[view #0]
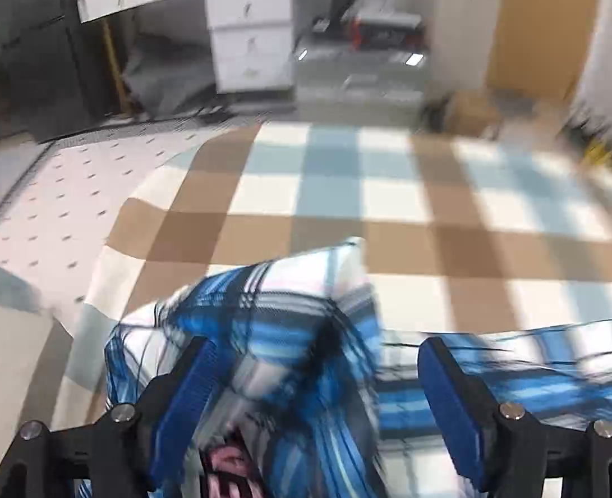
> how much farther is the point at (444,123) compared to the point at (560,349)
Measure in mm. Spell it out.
nine hundred forty-seven millimetres
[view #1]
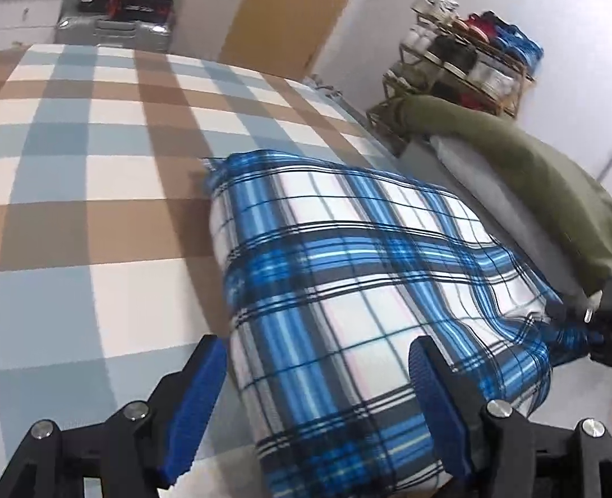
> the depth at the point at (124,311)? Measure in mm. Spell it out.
one hundred seventy-one millimetres
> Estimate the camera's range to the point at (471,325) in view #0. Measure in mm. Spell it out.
two hundred twenty-six millimetres
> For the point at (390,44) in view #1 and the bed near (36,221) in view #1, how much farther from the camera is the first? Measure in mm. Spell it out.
one thousand seven hundred nineteen millimetres
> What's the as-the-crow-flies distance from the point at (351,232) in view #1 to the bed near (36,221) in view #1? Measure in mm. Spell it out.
two hundred five millimetres
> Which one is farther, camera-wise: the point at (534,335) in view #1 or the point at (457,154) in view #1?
the point at (457,154) in view #1
